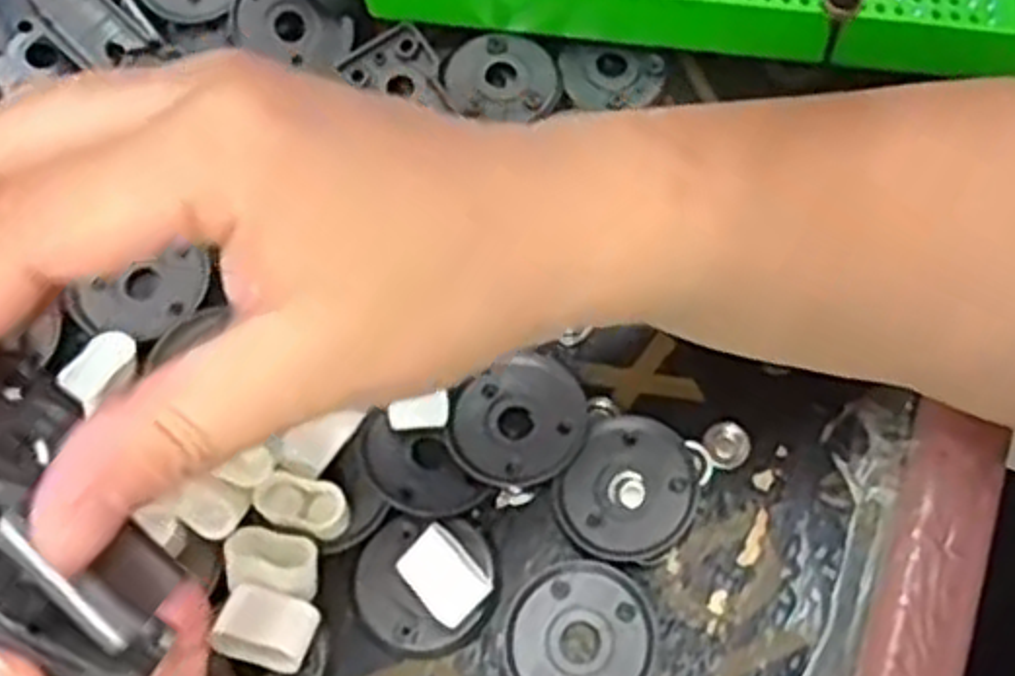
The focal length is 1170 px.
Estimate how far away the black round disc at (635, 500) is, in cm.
35.6
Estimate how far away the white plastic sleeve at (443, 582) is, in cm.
33.5
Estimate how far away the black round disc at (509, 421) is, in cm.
36.4
